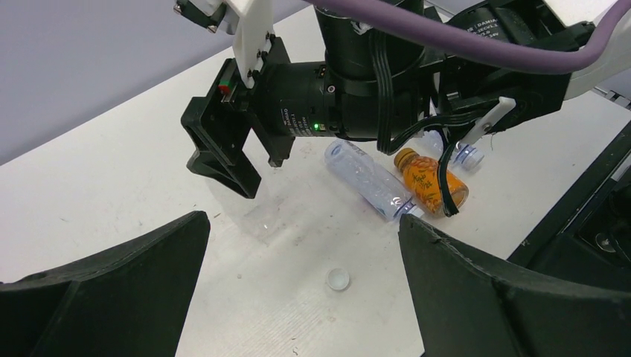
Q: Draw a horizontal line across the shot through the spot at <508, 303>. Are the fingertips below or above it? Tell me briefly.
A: The fingertips appear above the spot at <508, 303> in the shot.
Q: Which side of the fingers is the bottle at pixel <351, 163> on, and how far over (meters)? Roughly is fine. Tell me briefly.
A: 0.06 meters to the right.
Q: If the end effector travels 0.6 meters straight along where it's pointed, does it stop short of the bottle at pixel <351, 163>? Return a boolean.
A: False
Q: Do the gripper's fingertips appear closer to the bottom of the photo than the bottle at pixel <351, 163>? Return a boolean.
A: True.
